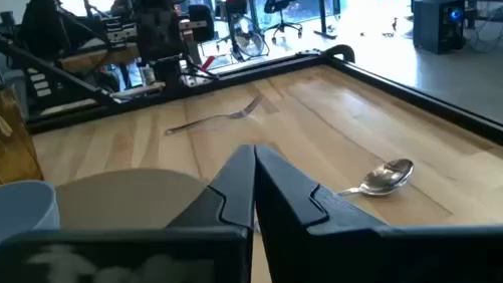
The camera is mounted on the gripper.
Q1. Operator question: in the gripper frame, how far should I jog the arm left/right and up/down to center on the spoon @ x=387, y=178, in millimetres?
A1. Move 153mm right and 132mm down.

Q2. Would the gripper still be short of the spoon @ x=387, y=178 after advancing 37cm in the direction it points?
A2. No

